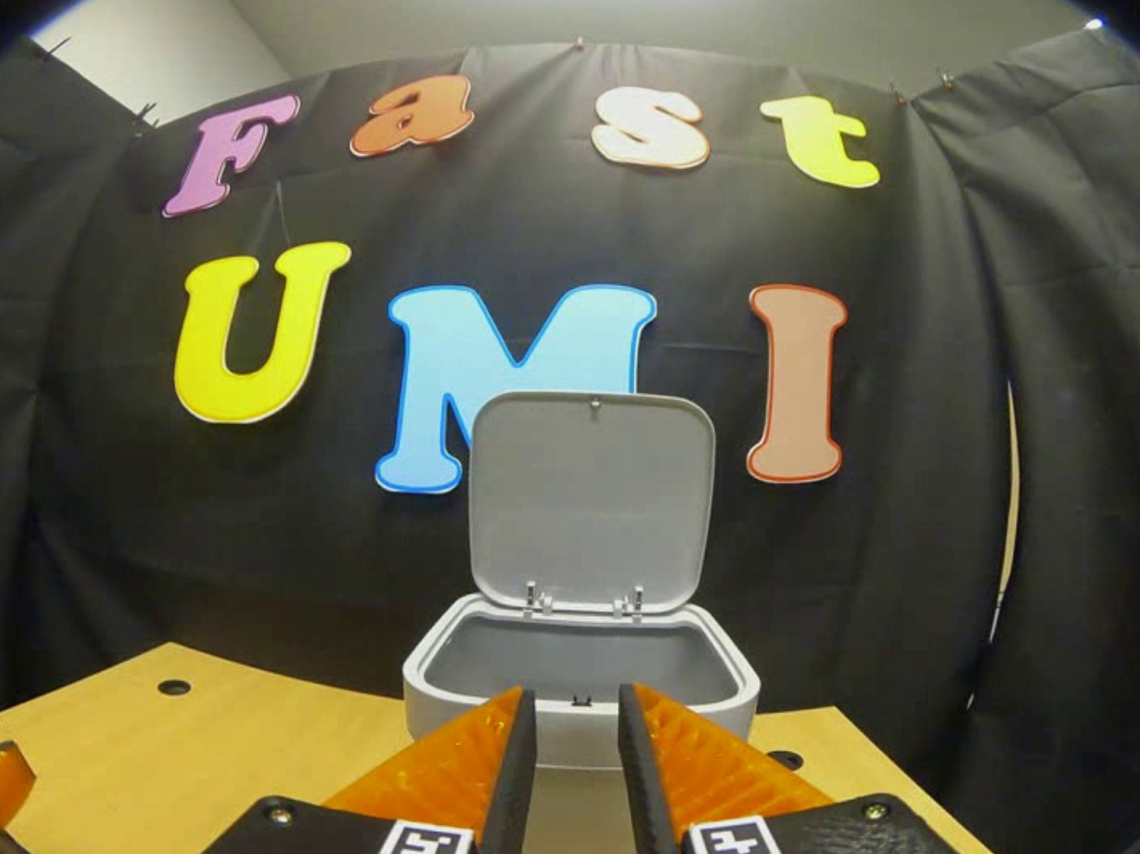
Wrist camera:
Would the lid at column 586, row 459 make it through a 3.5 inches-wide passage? nope
